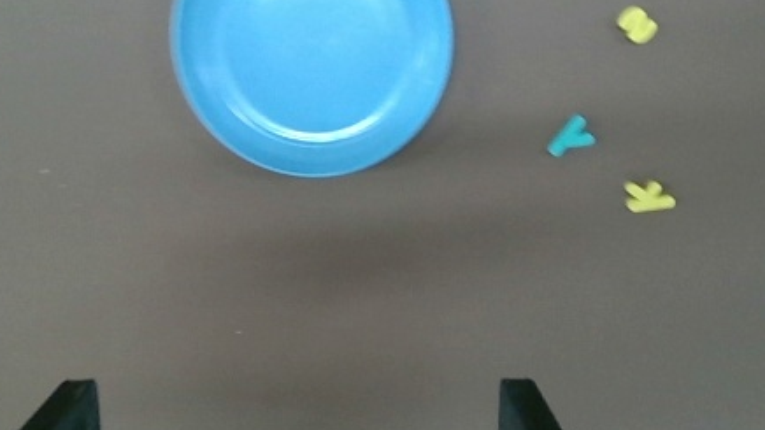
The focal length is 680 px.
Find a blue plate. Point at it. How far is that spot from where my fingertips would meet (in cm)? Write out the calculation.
Where the fingertips would meet: pixel (301, 394), depth ≈ 16.4 cm
Blue plate: pixel (313, 16), depth ≈ 49.6 cm
Forward = object depth - fingertip depth = 49.6 - 16.4 = 33.2 cm
Right of the fingertips ≈ -1.2 cm
Down from the fingertips ≈ -15.0 cm
Straight-line distance = √(forward² + right² + down²) = √(33.2² + (-1.2)² + (-15.0)²) = 36.5 cm
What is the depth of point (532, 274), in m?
0.53
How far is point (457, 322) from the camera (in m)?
0.54
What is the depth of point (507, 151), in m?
0.52
